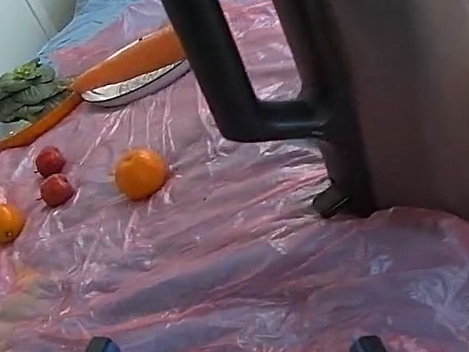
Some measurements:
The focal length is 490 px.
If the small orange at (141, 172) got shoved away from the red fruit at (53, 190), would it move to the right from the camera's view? yes
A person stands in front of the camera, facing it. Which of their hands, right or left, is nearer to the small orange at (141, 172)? right
